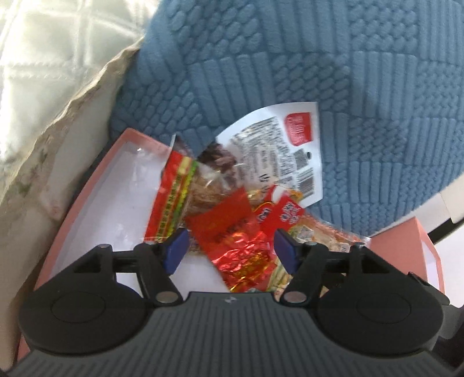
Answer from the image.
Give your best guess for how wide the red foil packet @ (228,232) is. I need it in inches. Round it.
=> around 2 inches
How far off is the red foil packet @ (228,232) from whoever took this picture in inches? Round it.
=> around 7 inches
